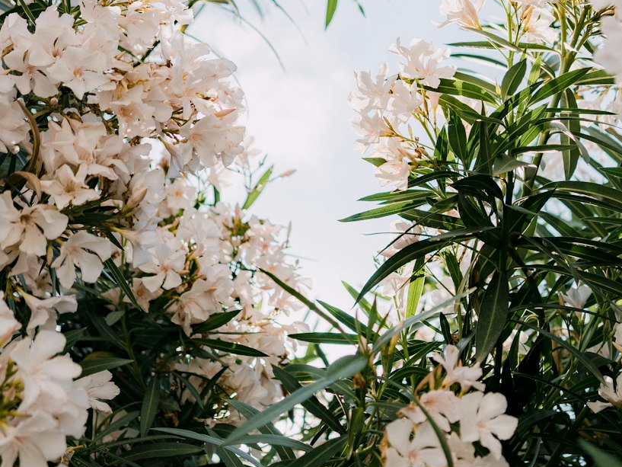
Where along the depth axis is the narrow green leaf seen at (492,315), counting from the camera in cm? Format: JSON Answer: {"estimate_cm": 83.5}
